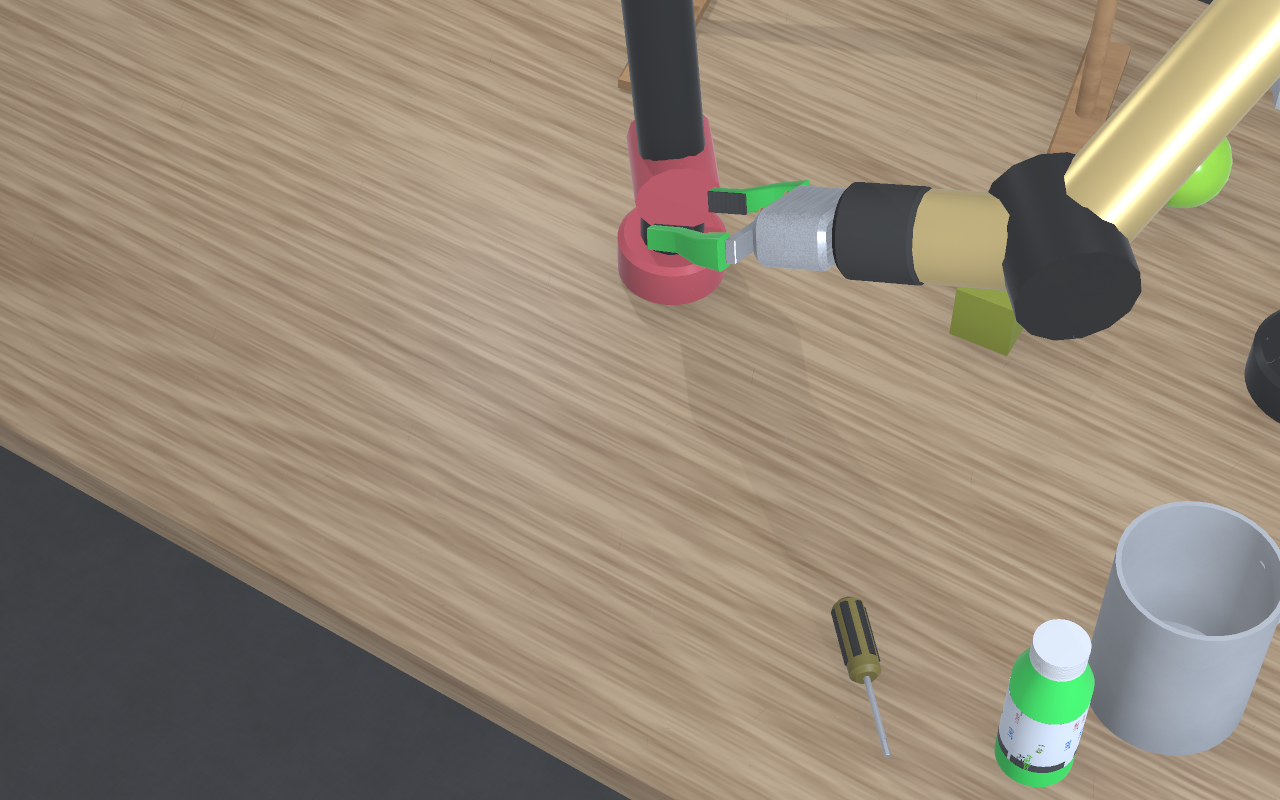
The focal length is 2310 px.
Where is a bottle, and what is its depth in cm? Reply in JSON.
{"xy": [1046, 705], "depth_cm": 119.8}
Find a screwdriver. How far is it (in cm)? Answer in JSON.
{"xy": [859, 652], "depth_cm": 128.9}
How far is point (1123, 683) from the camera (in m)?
1.244
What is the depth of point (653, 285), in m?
1.467
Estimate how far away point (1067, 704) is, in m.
1.198
